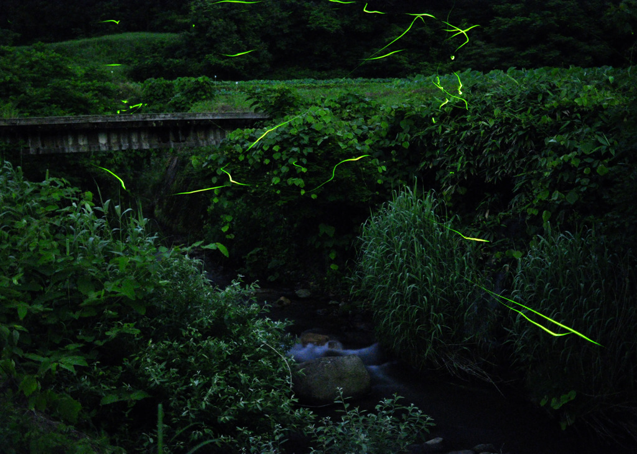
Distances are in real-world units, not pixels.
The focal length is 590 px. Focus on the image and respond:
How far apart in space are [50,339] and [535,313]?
4103mm

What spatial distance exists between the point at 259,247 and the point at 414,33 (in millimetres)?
14942

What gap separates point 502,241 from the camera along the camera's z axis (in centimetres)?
664

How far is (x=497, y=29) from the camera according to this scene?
20.5 metres

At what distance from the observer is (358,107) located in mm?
9648

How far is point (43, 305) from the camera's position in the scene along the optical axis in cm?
411

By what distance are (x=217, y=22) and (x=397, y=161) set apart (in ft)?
50.6

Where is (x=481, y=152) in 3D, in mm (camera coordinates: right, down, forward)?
(2023, -929, 7273)

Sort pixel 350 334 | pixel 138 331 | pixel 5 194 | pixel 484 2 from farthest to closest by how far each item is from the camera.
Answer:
pixel 484 2, pixel 350 334, pixel 5 194, pixel 138 331

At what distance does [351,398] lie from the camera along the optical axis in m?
5.71

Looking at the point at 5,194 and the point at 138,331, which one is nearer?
the point at 138,331

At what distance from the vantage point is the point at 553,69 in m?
8.13

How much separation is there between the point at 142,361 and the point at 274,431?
3.58 ft

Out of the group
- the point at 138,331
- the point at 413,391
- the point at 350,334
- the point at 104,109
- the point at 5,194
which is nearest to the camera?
the point at 138,331

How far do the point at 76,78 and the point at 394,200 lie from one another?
455 inches

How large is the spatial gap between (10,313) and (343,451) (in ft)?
7.90

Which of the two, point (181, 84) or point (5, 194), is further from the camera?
point (181, 84)

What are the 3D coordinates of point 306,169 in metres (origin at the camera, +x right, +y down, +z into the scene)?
(-0.17, -0.82, 8.41)

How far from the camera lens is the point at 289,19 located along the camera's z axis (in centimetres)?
2434

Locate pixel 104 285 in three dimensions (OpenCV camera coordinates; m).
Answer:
(-1.58, 0.43, 4.34)

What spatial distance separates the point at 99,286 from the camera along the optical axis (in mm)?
4430

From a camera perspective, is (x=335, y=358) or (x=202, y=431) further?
(x=335, y=358)

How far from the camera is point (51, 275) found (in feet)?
13.8
